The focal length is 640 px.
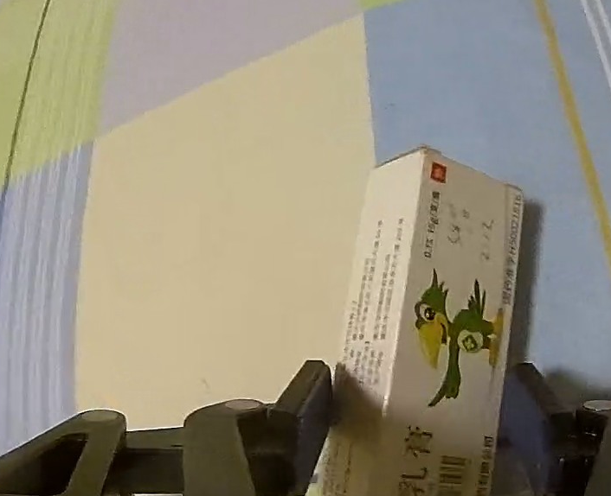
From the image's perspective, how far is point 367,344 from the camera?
140 millimetres

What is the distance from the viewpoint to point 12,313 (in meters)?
0.302

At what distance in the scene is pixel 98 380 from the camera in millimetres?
260

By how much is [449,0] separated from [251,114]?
93 mm

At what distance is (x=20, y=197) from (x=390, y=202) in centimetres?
25.2

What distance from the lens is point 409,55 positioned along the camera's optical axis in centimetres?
23.7

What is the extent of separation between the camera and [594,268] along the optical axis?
180 mm

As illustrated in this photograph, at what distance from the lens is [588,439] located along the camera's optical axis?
9.4 centimetres

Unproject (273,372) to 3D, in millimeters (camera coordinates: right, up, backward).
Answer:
(-11, -43, -222)

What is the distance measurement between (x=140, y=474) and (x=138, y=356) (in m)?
0.169

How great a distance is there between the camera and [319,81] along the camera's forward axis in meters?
0.254

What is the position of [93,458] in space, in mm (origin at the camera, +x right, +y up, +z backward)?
(-30, -28, -82)

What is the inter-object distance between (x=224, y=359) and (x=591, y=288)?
0.129 metres

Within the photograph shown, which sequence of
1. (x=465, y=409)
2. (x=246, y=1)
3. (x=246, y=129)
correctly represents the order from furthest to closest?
(x=246, y=1) > (x=246, y=129) > (x=465, y=409)

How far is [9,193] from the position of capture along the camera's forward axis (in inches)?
13.18

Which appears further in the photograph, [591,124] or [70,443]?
[591,124]

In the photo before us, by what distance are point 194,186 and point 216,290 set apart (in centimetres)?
4.9

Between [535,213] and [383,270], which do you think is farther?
[535,213]

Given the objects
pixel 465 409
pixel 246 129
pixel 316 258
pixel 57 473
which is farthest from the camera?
pixel 246 129

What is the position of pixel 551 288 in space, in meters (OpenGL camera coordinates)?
(0.073, -0.013, -0.185)

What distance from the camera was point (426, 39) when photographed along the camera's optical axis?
9.30 inches

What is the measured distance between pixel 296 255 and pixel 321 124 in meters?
0.052

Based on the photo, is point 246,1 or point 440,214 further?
point 246,1
